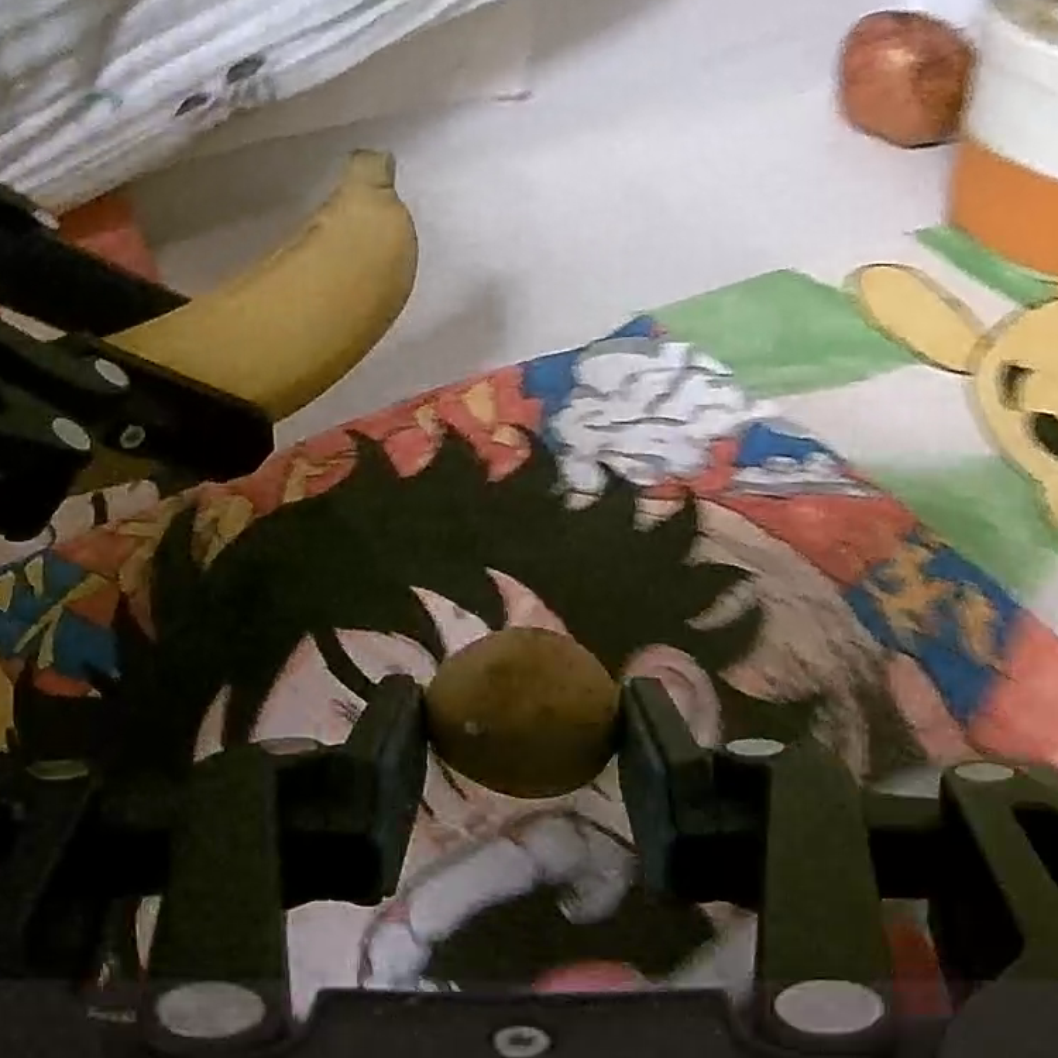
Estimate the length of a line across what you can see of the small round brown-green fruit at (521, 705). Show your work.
Real span ≈ 2.3 cm
Endpoints: (521, 627), (521, 797)
Span in pixels = 797 - 627 = 170 px
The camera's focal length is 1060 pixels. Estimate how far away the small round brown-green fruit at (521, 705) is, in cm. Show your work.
Distance = focal length * real span / span in pixels = 1060 * 2.3 / 170 = 14.3 cm
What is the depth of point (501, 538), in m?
0.263
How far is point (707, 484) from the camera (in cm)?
27.8
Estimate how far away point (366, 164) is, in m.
0.246
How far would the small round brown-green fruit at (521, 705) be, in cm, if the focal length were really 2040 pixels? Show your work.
Distance = focal length * real span / span in pixels = 2040 * 2.3 / 170 = 27.6 cm
